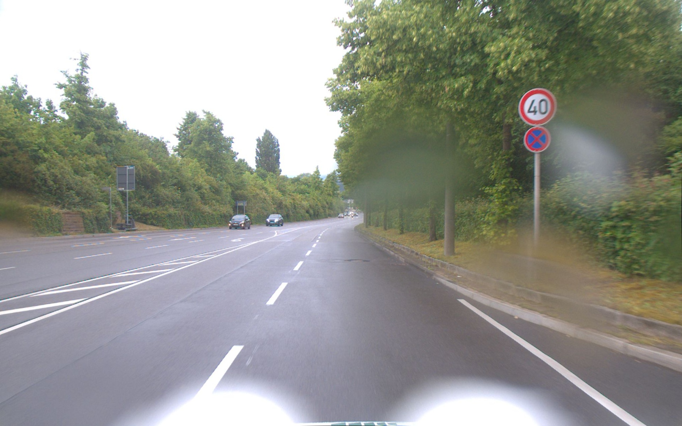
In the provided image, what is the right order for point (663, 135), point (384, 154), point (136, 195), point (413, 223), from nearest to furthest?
1. point (663, 135)
2. point (384, 154)
3. point (413, 223)
4. point (136, 195)

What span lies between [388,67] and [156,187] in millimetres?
40724

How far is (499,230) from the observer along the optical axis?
533 inches

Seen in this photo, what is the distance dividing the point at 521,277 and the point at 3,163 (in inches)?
1102

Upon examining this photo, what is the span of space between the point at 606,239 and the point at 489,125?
4014 mm

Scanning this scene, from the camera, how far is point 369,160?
30961 mm

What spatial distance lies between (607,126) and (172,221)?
135ft

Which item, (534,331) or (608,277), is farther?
(608,277)

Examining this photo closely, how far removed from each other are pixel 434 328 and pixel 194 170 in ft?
208

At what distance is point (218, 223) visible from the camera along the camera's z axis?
61726mm

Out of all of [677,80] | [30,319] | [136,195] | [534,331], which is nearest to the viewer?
[534,331]

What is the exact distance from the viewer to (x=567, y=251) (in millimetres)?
11225

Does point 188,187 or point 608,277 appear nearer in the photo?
point 608,277

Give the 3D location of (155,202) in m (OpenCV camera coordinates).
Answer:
(-16.17, -0.60, 48.50)

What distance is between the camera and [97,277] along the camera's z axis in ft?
43.7

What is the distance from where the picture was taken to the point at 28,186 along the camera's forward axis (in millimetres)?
29986

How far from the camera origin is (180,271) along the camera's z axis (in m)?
14.9

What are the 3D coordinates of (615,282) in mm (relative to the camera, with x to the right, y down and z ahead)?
(4036, 1039, 8594)

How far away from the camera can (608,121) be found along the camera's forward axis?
12.8 m

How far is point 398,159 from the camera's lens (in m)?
25.4

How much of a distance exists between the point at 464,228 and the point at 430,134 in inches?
152

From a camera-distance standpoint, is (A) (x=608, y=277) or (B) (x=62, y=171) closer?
(A) (x=608, y=277)

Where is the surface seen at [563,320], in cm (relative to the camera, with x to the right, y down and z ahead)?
(282, 138, 745)
